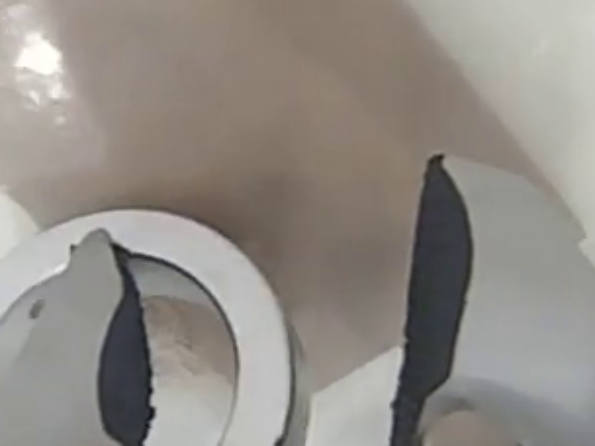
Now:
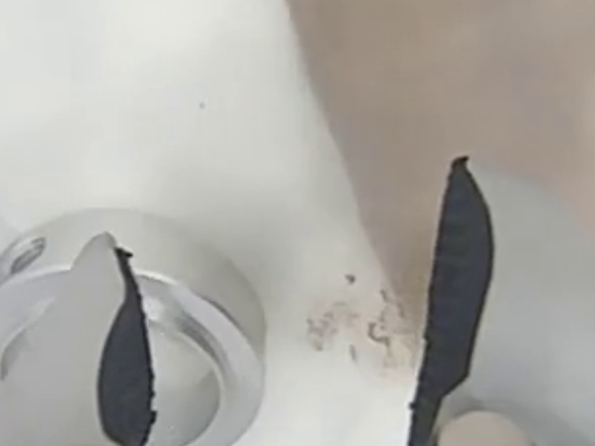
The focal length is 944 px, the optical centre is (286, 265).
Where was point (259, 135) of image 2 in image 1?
out of view
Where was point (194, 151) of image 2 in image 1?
out of view
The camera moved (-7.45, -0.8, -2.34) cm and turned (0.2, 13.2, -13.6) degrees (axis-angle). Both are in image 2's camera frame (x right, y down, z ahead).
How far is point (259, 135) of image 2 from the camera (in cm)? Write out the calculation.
Same point in image 1: out of view, so can't triangulate
Depth by eye ≈ 13.9 cm
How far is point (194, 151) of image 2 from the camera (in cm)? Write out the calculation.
Same point in image 1: out of view, so can't triangulate
Depth by eye ≈ 14.0 cm
